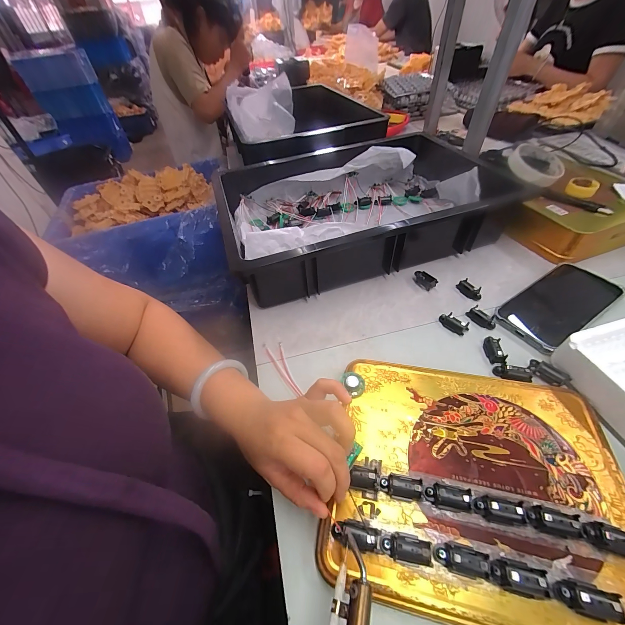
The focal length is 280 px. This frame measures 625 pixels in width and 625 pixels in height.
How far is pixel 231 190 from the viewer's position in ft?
1.75

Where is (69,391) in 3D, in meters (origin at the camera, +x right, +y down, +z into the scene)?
(-0.141, 0.046, 0.163)

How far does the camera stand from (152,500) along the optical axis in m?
0.17

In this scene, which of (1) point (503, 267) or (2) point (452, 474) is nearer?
(2) point (452, 474)

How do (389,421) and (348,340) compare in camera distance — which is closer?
(389,421)

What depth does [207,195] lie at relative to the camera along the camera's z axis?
992 millimetres

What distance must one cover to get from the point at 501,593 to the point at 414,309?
27.6 centimetres

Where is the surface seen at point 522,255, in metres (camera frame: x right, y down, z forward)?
(0.327, -0.088, 0.436)

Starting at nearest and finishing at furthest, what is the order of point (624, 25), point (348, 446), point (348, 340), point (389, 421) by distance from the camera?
point (348, 446) < point (389, 421) < point (348, 340) < point (624, 25)

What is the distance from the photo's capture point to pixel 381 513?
8.91 inches

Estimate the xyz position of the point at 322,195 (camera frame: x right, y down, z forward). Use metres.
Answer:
(0.022, -0.243, 0.583)

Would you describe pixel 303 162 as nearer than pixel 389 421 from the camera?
No

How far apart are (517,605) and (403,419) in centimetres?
13.6

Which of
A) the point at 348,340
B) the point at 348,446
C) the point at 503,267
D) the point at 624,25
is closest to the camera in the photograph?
the point at 348,446

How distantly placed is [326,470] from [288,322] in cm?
21.8

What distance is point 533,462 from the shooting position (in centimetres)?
24.3

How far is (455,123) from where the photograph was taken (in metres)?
0.91

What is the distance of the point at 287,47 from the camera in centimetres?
216.8

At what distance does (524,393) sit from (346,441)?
20.2 centimetres

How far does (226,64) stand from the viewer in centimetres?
123.0

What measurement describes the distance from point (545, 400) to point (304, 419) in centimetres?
24.4

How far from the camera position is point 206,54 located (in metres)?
1.07

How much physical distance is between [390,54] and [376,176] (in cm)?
176.6
